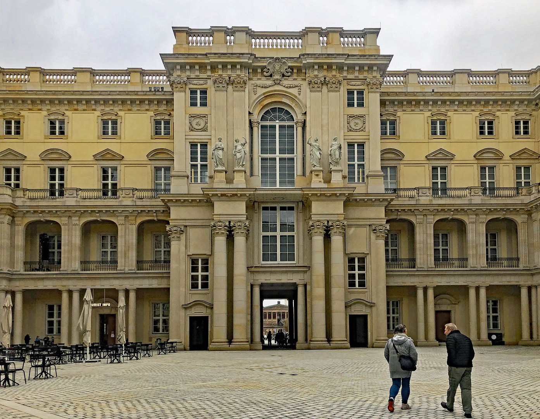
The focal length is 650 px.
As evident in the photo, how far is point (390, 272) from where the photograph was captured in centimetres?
5094

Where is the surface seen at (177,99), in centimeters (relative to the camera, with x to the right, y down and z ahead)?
(-684, -817, 4788)

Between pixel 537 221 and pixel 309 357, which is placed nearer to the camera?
pixel 309 357

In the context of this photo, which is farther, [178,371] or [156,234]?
[156,234]

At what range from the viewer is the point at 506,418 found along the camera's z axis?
15.0 metres

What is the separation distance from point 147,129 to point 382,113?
1975 cm

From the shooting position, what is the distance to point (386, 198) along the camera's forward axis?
47.2m

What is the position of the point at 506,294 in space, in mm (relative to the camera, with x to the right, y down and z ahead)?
(19325, 6942, 52719)

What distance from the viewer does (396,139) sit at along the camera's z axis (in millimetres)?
54781

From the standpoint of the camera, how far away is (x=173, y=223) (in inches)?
1843

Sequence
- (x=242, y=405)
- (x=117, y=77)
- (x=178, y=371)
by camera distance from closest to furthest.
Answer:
1. (x=242, y=405)
2. (x=178, y=371)
3. (x=117, y=77)

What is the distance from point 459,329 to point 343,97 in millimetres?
21117

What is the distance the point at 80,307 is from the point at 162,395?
32.7 m

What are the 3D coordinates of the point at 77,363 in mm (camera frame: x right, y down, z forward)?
(-10091, 8071, 33844)

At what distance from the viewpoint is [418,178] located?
54.6 m

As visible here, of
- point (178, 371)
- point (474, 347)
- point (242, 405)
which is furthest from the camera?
point (474, 347)

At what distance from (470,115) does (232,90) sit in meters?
21.0

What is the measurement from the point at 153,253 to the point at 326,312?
15724 mm

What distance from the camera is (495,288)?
52.8 metres

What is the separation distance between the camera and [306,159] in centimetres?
4759

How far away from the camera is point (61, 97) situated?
5331 centimetres

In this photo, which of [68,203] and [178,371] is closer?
[178,371]

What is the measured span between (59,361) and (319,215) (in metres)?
20.3
